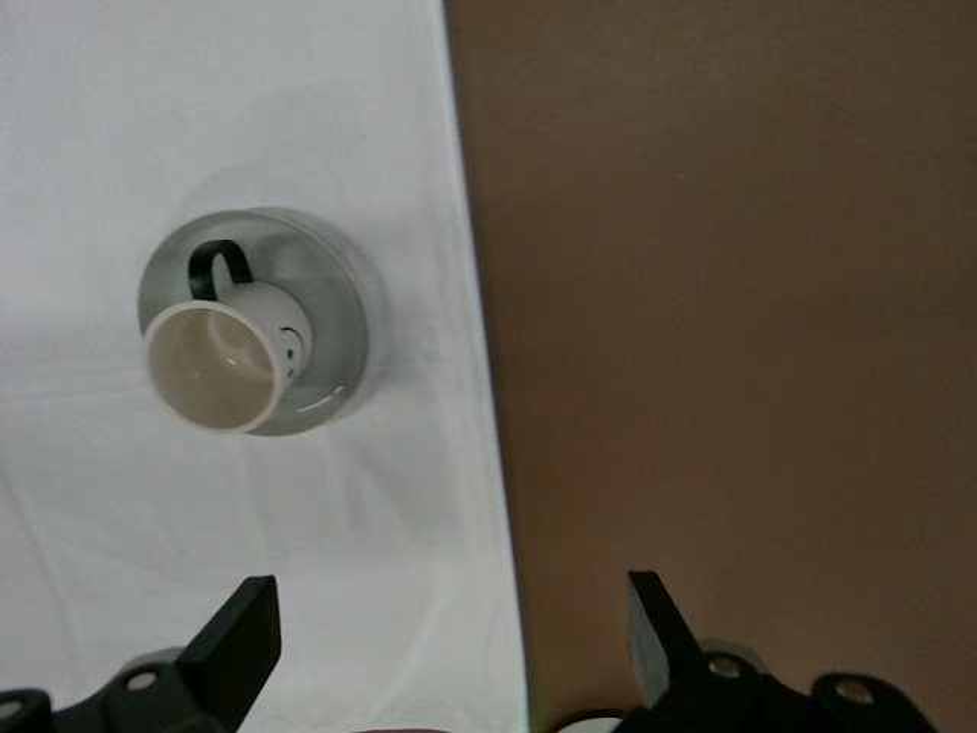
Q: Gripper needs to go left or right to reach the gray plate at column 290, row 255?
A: left
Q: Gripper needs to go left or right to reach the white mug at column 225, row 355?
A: left
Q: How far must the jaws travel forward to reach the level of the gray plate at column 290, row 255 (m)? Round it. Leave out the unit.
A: 0.30
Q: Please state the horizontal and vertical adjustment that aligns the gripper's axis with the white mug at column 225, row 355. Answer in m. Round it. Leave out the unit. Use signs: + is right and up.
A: [-0.20, 0.03]
